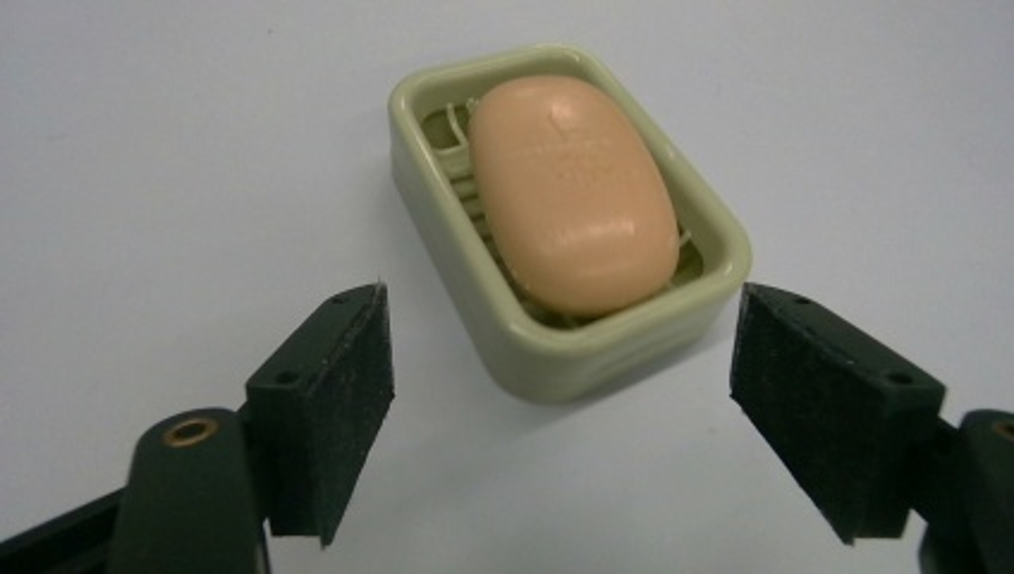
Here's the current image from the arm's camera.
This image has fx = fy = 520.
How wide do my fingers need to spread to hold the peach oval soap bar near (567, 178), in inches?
2.2 inches
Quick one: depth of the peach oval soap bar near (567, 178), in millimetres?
156 millimetres
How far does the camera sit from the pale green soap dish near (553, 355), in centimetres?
13.7 centimetres
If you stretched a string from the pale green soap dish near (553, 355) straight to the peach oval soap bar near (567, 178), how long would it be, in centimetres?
5.4 centimetres
